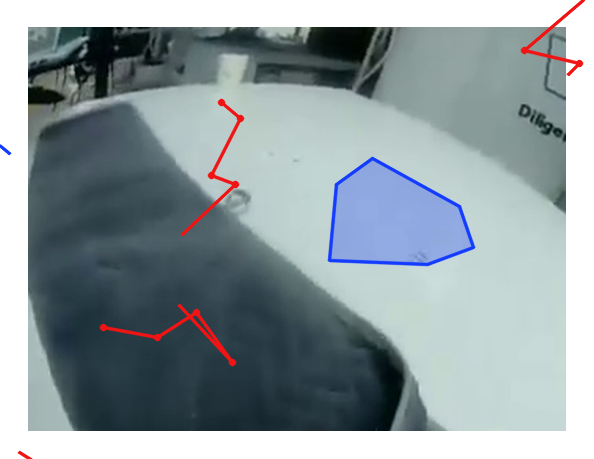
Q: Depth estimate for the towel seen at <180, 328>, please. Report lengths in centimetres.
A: 18.2
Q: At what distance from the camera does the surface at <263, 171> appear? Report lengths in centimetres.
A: 39.2
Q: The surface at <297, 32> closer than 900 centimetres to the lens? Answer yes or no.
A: yes
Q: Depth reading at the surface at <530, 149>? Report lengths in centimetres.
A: 193.7
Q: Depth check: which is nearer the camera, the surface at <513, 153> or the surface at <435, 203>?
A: surface at <435, 203>
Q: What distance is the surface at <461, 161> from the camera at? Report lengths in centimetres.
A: 65.6
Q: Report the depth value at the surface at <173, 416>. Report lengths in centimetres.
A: 13.6
